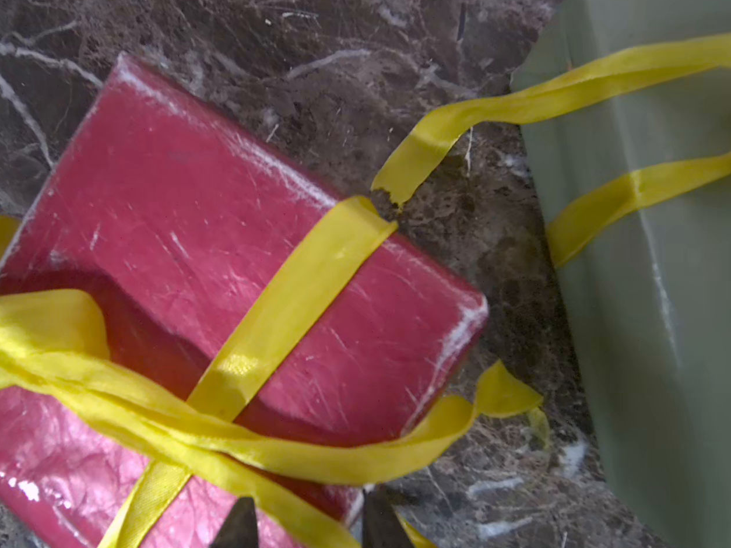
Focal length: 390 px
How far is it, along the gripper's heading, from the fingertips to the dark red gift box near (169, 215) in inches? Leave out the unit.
1.9
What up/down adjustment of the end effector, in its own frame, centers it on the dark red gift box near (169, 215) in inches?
2.2 up
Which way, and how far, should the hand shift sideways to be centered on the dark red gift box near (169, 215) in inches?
1.6 to the left
